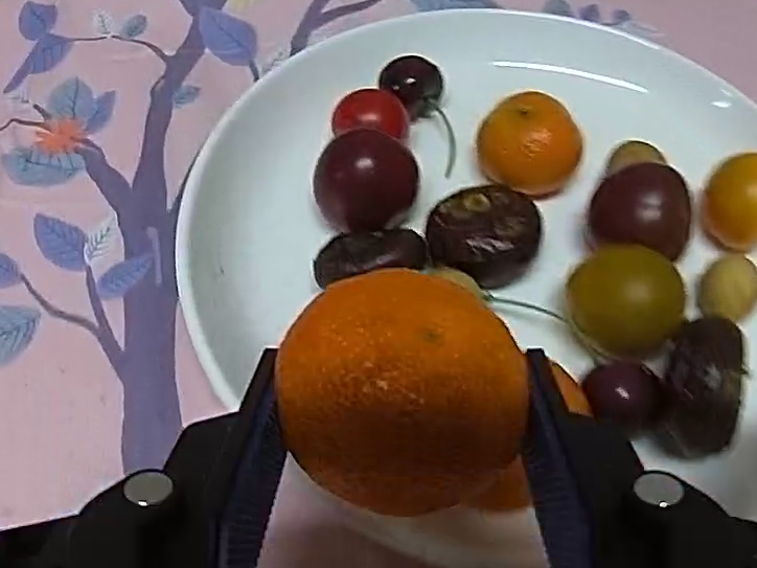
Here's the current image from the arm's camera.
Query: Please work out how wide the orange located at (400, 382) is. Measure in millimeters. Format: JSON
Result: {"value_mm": 41}
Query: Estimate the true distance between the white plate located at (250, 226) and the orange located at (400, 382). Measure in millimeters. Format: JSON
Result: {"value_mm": 148}
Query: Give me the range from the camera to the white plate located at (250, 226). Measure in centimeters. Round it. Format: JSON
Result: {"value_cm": 23}
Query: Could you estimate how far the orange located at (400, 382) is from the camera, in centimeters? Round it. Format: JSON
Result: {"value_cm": 9}
